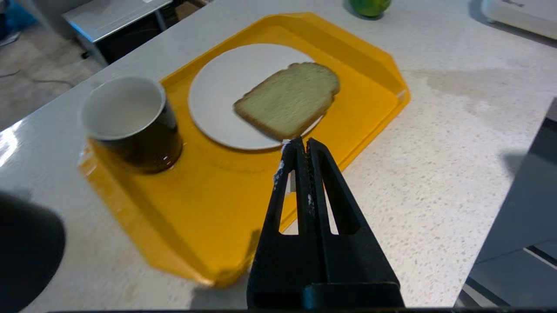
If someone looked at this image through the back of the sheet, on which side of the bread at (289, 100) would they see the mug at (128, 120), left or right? right
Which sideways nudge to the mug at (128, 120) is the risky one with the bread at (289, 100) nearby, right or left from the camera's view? right
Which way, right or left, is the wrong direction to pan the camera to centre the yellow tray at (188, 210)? right
